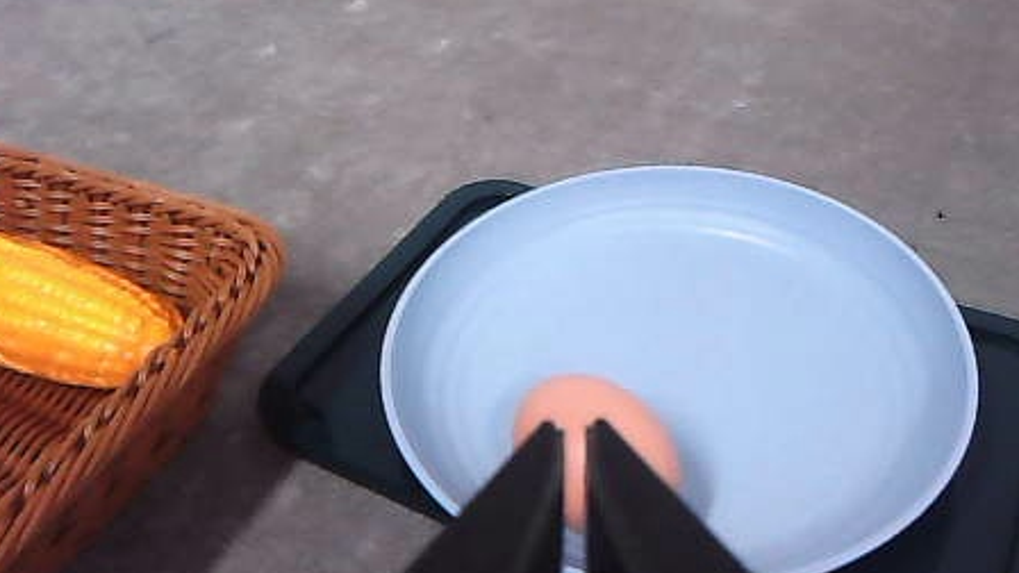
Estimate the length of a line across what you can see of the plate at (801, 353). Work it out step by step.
Physical span ≈ 19.9 cm
Opposite edges: (401, 297), (973, 427)
Span in pixels = sqrt((973 - 401)^2 + (427 - 297)^2) = 587 px
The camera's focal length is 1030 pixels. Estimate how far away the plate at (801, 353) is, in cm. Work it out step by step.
Depth = focal length * physical span / span in pixels = 1030 * 19.9 / 587 = 34.9 cm
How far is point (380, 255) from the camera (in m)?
0.452
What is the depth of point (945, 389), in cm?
34.0
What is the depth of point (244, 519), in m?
0.343
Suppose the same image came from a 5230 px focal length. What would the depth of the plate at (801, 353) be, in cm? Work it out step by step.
Depth = focal length * physical span / span in pixels = 5230 * 19.9 / 587 = 177.3 cm
